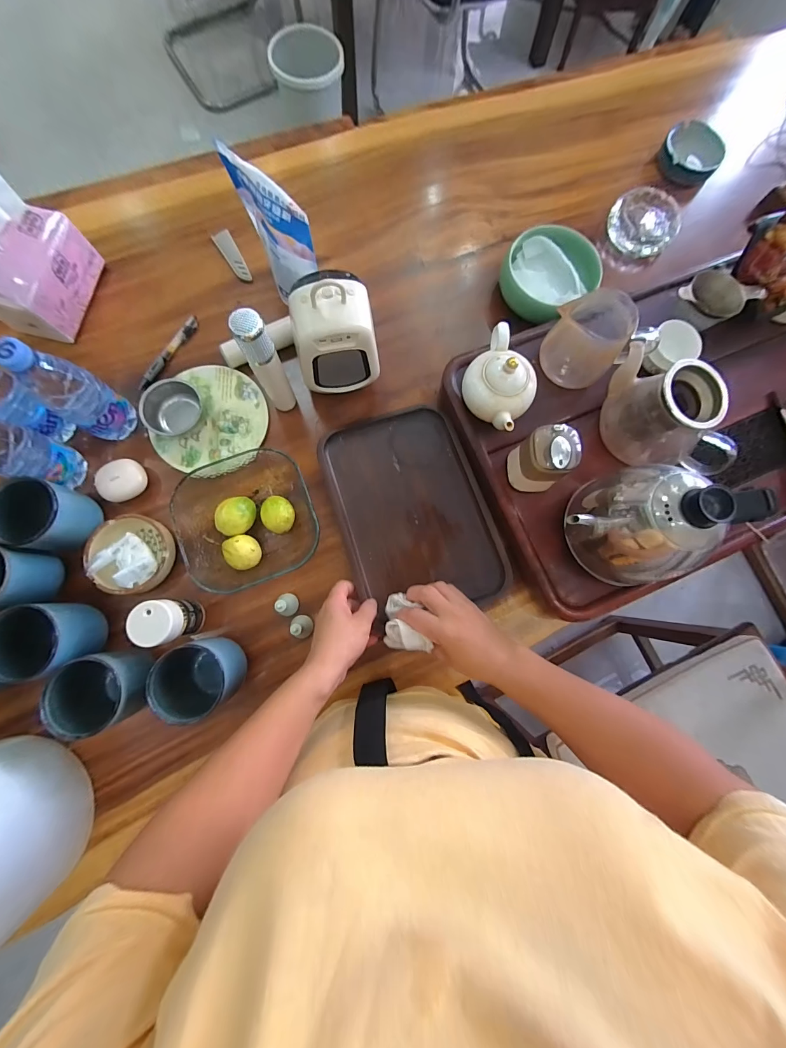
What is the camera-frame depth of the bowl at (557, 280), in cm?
55.4
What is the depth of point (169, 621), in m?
0.41
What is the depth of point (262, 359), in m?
0.44
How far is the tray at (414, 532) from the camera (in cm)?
49.1
